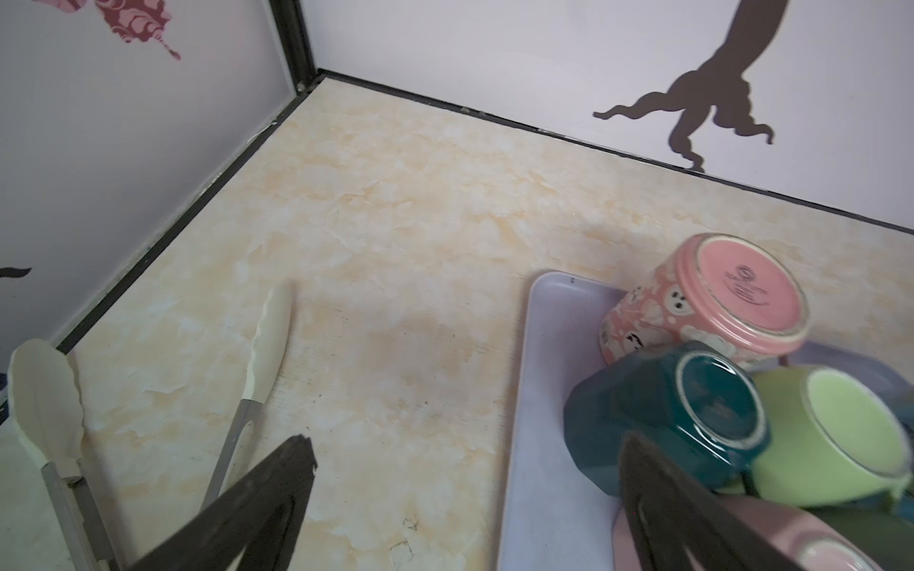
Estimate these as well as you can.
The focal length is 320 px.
<question>What planar move lines the claw up with the green mug at x=836, y=457, no forward motion? Measure in centimeters. Just the number. Use signs: + is right and up.</question>
<answer>+20.6, -7.6</answer>
<question>Where does the pink faceted mug at x=721, y=296 sit, left or right, with respect to the gripper?</question>
<answer>right</answer>
